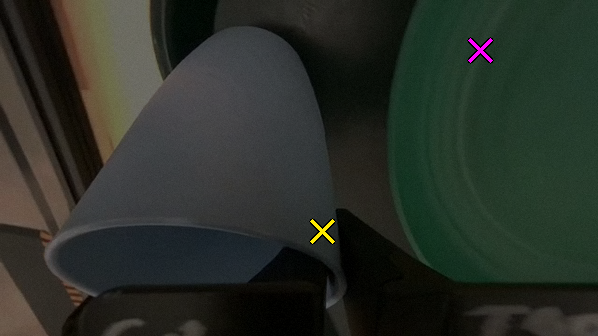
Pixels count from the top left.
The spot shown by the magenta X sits thirteen centimetres from the camera.
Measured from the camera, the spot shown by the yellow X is eight centimetres away.
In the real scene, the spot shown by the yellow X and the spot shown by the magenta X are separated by eleven centimetres, point to point.
